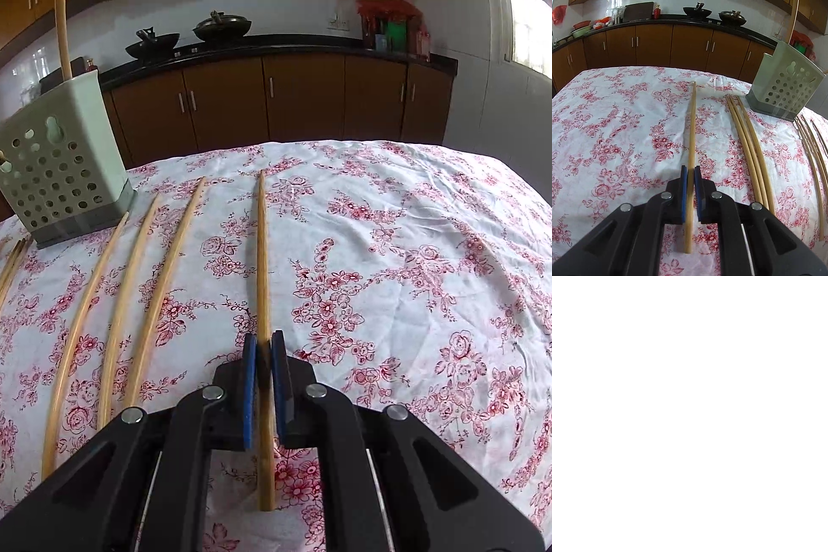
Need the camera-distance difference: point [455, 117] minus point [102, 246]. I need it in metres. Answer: 0.897
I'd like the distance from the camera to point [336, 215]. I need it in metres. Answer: 0.198
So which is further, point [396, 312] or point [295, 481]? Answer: point [396, 312]
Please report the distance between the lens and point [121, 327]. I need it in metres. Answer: 0.135
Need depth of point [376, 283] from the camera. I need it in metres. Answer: 0.151
